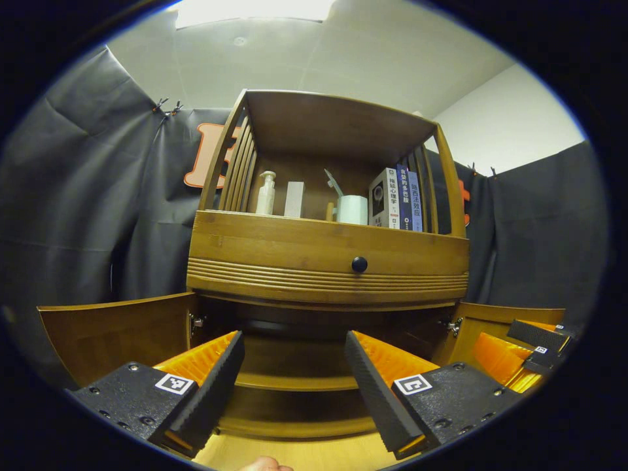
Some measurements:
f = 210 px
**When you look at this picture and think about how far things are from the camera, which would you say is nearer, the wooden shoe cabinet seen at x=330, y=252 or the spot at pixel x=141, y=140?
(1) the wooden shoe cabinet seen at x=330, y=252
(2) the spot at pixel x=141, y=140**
(1) the wooden shoe cabinet seen at x=330, y=252

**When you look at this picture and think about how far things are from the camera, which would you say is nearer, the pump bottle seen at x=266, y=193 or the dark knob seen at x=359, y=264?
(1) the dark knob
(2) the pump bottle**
(1) the dark knob

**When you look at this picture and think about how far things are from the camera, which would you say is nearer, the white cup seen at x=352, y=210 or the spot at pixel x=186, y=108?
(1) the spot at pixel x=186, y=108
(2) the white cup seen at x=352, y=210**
(2) the white cup seen at x=352, y=210

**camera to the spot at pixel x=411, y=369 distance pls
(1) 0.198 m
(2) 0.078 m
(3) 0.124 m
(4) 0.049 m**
(2) 0.078 m

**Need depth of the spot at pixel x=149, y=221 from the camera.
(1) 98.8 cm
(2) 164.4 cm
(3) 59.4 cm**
(3) 59.4 cm

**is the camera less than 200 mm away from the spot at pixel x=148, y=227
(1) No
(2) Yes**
(1) No

